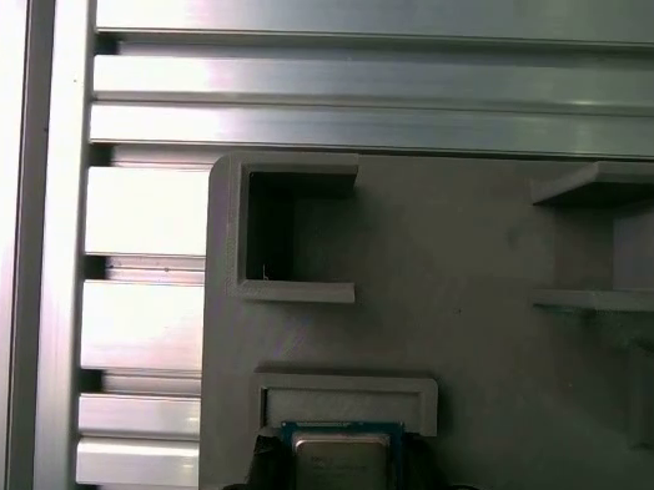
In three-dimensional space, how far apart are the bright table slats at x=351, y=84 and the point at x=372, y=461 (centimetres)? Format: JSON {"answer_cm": 12.5}
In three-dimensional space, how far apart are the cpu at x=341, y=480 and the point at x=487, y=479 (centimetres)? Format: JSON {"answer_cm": 5.2}
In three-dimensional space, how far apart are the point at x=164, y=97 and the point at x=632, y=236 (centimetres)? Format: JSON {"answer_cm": 16.2}
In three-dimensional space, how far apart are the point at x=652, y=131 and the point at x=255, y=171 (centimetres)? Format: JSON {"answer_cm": 14.1}
